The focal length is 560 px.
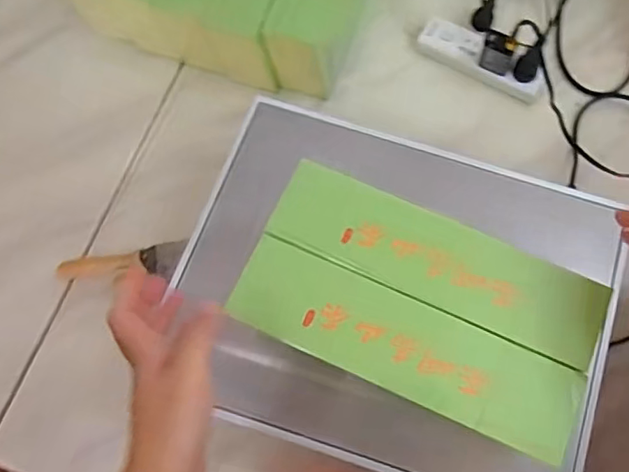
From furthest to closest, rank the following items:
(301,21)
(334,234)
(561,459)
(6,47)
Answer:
(6,47) → (301,21) → (334,234) → (561,459)

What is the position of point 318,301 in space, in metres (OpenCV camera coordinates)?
(0.006, 0.048, 0.418)

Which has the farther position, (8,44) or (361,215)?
(8,44)

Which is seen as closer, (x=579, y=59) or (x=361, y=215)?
(x=361, y=215)

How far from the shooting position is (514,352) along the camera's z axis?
38.7 centimetres

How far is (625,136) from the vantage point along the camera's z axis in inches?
26.21

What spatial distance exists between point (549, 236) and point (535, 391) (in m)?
0.22

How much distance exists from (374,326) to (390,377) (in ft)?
0.13

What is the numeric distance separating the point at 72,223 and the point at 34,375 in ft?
0.61

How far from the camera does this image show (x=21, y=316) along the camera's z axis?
0.73 m

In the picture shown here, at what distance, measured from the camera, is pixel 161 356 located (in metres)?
0.35

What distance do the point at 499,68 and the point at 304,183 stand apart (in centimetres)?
40.9

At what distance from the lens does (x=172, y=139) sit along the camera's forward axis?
2.587 feet

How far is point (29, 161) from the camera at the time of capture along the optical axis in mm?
820

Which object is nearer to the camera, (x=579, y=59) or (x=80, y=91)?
(x=579, y=59)

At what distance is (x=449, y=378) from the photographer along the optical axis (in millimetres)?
394

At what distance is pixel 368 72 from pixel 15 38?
19.65 inches

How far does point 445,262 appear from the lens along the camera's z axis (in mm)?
414

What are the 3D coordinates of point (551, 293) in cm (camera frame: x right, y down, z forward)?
(17.6, 4.3, 39.1)

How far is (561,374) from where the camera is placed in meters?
0.38

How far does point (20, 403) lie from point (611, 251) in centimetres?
67.9

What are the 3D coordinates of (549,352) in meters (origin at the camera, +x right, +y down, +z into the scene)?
(0.171, 0.084, 0.382)

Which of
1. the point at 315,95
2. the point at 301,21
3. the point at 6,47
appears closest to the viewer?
the point at 301,21
